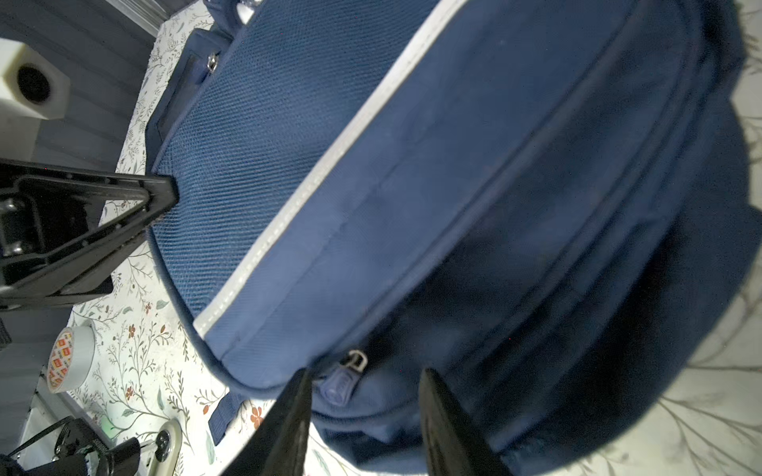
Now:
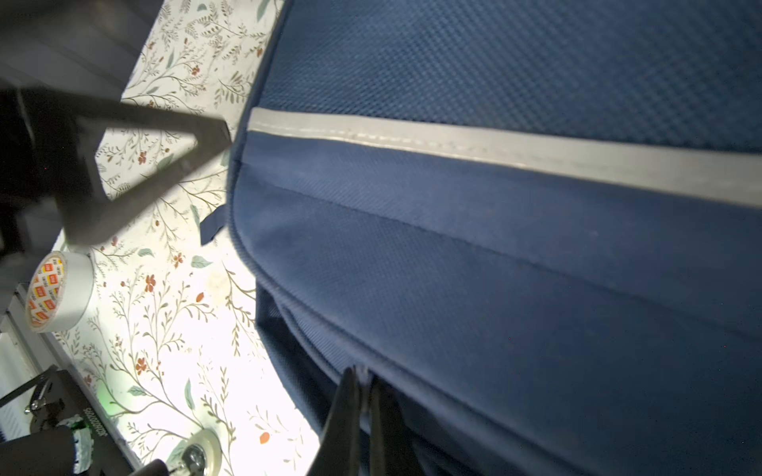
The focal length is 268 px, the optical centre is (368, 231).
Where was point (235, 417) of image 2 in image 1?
[188, 403]
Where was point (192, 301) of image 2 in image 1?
[158, 333]
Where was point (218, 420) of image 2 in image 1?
[178, 410]
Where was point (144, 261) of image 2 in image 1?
[127, 317]
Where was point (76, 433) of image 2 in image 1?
[87, 456]
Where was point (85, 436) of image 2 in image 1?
[94, 456]
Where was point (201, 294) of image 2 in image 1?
[163, 326]
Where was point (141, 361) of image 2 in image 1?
[129, 389]
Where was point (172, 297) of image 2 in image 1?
[146, 335]
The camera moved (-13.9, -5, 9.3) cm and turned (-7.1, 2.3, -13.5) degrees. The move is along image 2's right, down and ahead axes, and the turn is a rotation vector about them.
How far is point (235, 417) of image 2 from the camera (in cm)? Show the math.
In image 1: (188, 403)
Lens distortion: small, but non-square pixels can throw off triangulation
Estimated depth ~ 21.5 cm
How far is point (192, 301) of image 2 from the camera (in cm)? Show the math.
In image 1: (158, 333)
Lens distortion: small
Corrected for the turn = (158, 333) rotated by (7.1, -2.3, 13.5) degrees = (132, 247)
Parallax in x = 132 - 192 = -60 px
Pixels from centre = 132 - 368 = -236 px
Depth = (focal length * move right - pixels from centre * move ahead) / parallax = (268 * (-13.9) - (-236) * 9.3) / (-60) = (-3725.2 - (-2194.8)) / (-60) = -1530.4 / (-60) = 25.5 cm
